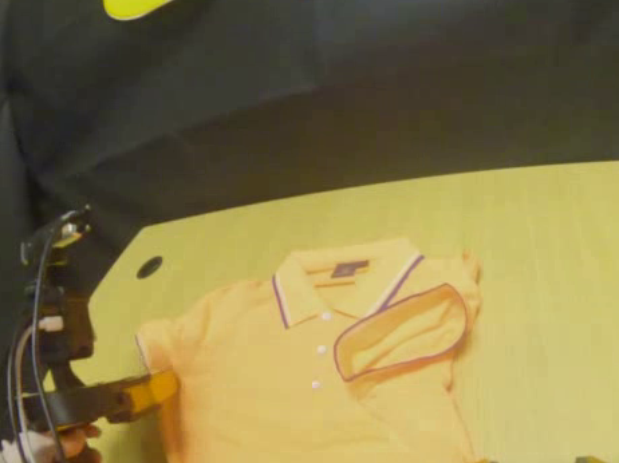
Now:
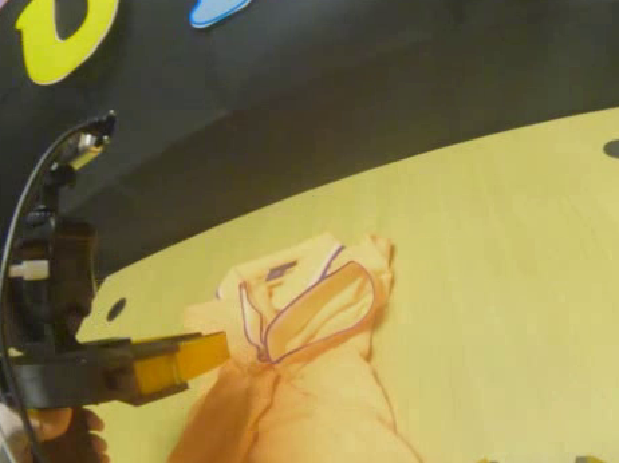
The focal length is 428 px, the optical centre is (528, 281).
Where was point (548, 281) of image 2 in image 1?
out of view
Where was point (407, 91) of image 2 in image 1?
[511, 102]
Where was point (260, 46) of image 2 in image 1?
[364, 23]
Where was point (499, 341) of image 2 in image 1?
[588, 393]
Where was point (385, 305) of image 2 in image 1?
[469, 334]
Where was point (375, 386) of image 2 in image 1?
[456, 420]
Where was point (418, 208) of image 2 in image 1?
[506, 229]
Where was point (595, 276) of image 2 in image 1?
out of view
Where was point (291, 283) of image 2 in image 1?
[361, 285]
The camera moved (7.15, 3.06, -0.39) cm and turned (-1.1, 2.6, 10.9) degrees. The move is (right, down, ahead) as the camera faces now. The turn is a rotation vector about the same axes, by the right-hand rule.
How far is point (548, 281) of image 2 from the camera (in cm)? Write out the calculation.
Same point in image 1: out of view, so can't triangulate
Depth ≈ 36.6 cm
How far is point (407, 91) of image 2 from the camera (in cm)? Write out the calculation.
Same point in image 1: (511, 102)
Lens distortion: too large to triangulate
Depth ≈ 54.9 cm
